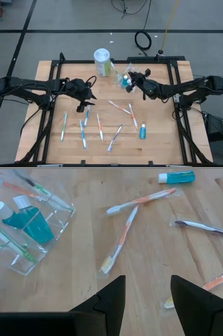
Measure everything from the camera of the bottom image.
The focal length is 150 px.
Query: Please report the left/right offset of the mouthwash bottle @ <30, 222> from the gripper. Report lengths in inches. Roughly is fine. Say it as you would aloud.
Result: left by eight inches
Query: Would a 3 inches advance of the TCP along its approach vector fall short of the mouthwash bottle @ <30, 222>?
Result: yep
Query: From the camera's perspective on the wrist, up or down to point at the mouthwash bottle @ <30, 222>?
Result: up
